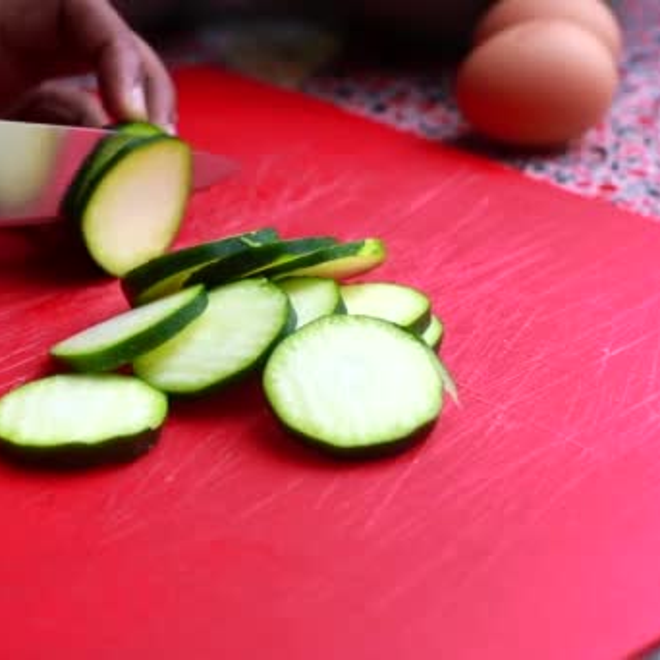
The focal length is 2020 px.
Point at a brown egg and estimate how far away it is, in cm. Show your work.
Pixel: (537, 83)
Endpoints: (458, 97), (616, 70)
Apparent span = √((616 − 458)² + (97 − 70)²) = 160 px
Real span ≈ 5.7 cm
Depth = focal length × real span ÷ apparent span = 2020 × 5.7 ÷ 160 = 72.0 cm
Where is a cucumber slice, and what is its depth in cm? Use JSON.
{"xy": [78, 419], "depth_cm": 53.7}
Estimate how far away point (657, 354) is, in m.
0.580
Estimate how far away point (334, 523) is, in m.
0.512
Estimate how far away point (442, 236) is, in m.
0.653
